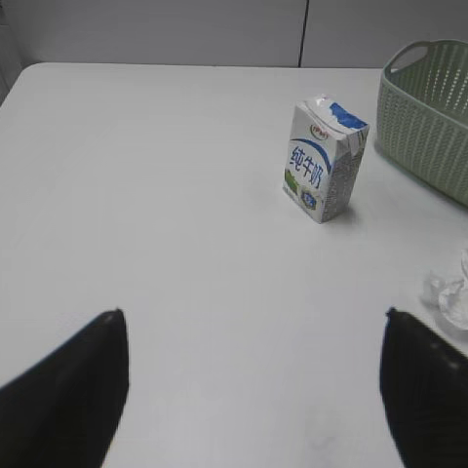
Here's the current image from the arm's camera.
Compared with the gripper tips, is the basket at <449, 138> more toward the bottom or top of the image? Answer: The basket at <449, 138> is nearer the top of the image than the gripper tips.
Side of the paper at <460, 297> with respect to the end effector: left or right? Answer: right
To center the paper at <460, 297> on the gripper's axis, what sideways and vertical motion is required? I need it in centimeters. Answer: It's 18.5 cm right and 13.9 cm down in the gripper's frame.
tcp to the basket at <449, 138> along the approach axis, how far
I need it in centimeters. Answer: 37.0 cm from the fingertips.
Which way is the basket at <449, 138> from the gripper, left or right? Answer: That's right.
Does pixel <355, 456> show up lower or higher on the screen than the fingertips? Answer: Pixel <355, 456> is lower in the image.
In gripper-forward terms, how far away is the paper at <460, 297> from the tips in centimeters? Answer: 27.2 cm in the pointing direction.
